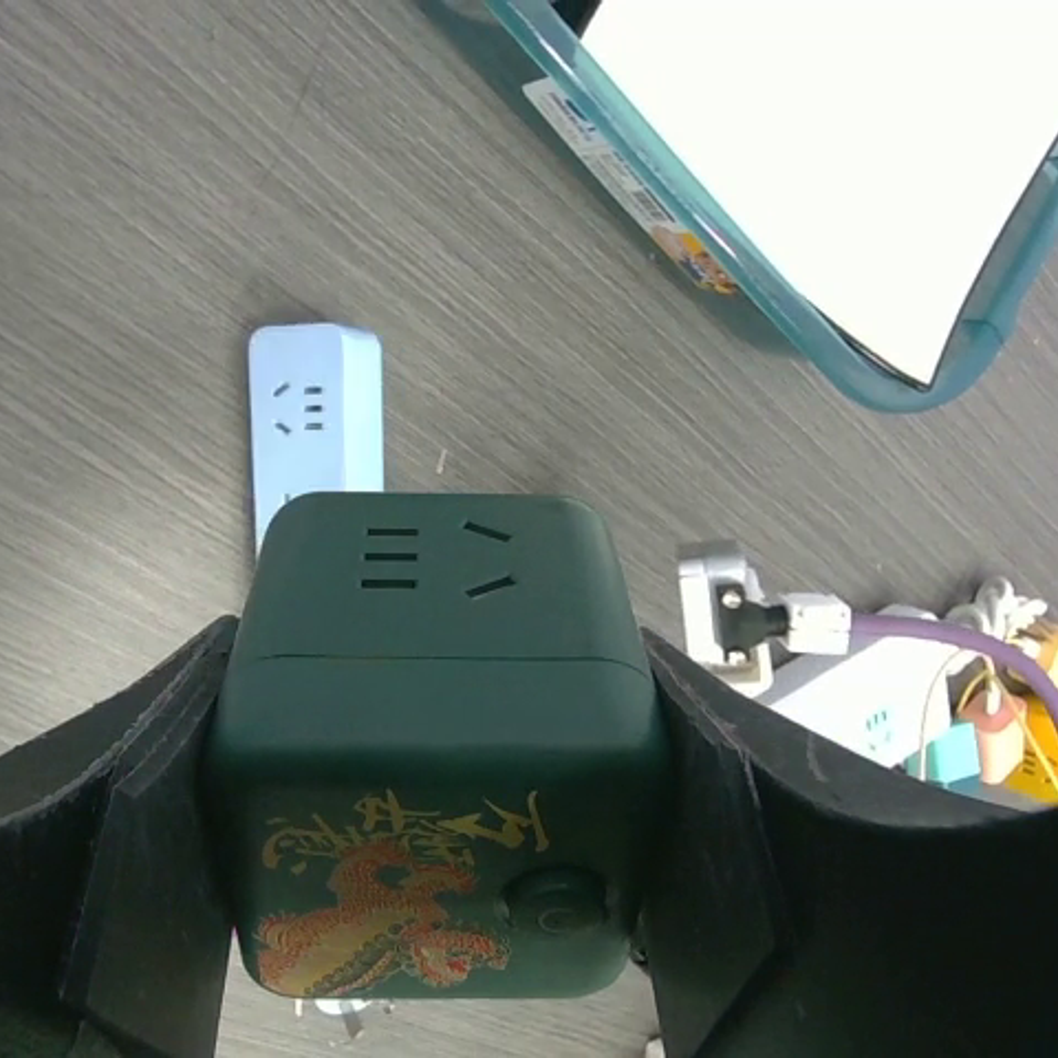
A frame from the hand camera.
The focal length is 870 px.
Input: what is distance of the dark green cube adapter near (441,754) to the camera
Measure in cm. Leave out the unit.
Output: 9.7
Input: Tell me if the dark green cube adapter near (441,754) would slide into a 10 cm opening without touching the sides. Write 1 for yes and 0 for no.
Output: 1
